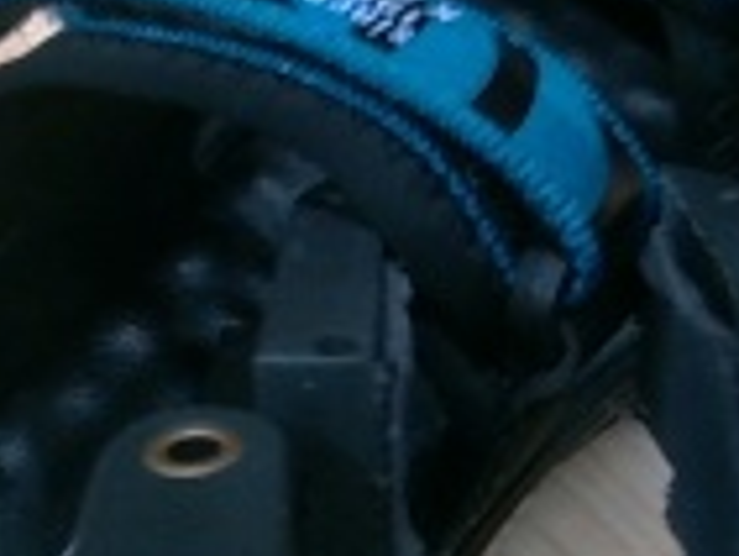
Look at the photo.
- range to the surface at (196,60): 91 mm.
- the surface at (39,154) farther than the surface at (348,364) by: 34 mm.
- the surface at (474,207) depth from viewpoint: 88 mm.
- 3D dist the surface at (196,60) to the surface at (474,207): 25 mm.
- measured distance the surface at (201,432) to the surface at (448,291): 26 mm.
